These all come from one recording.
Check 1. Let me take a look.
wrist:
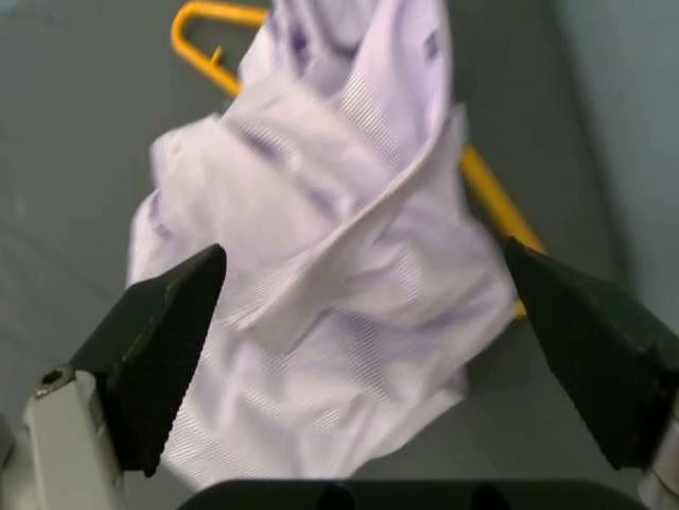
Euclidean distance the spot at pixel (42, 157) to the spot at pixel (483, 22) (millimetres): 515
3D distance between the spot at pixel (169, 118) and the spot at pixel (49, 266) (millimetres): 180
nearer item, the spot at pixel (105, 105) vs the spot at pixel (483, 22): spot at pixel (483, 22)
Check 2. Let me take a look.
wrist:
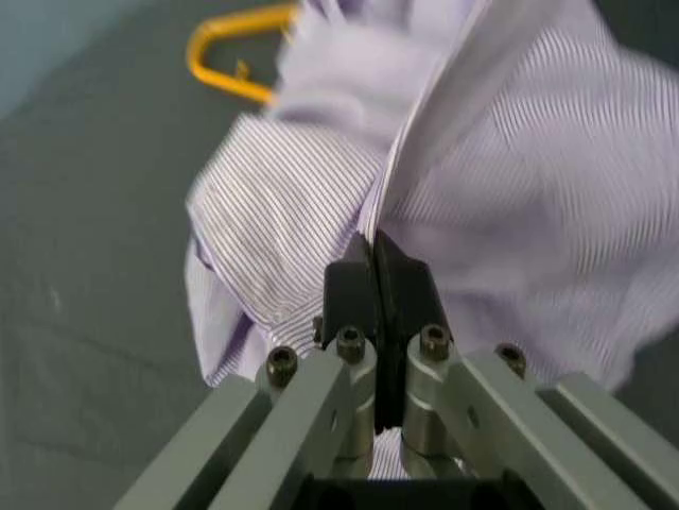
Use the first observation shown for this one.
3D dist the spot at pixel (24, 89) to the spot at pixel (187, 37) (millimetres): 233
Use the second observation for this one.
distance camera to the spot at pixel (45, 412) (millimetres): 341
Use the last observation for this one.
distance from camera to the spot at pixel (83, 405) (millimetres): 331
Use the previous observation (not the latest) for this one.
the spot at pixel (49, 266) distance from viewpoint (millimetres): 378
